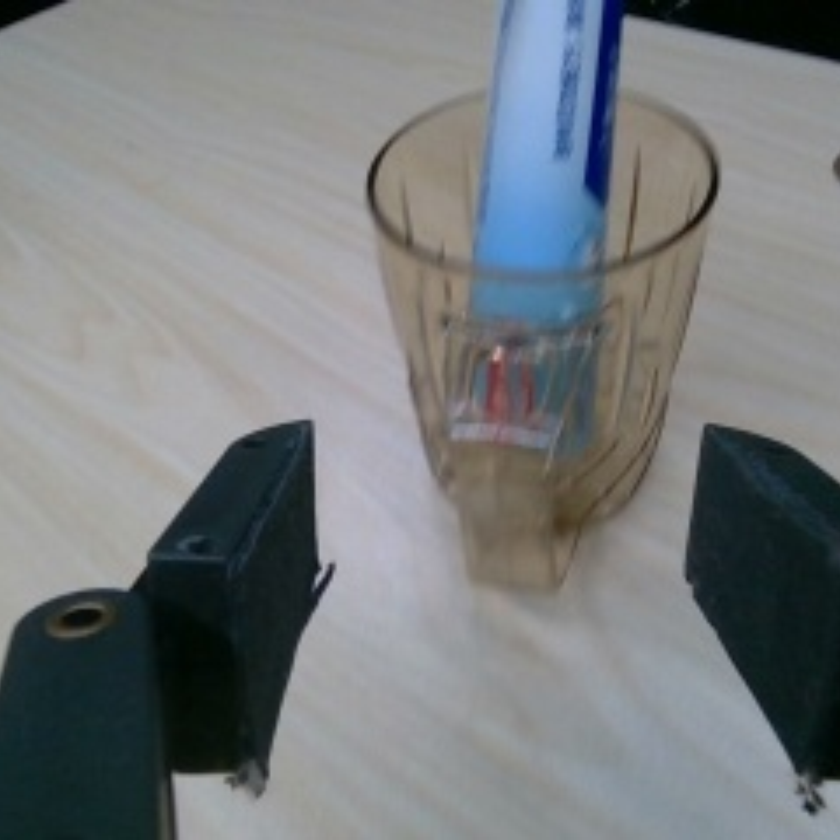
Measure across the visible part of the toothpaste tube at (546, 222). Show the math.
Actual size ≈ 2.8 cm
Edges: (476, 214), (604, 229)
Size in the image = √((604 - 476)² + (229 - 214)²) = 129 px
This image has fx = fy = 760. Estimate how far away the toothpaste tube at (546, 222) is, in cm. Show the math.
Depth = focal length × actual size / size in the image = 760 × 2.8 / 129 = 16.5 cm
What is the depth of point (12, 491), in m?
0.256
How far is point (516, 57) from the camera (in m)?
0.164
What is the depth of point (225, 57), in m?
0.460
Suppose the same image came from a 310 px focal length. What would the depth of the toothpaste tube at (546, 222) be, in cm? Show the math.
Depth = focal length × actual size / size in the image = 310 × 2.8 / 129 = 6.7 cm
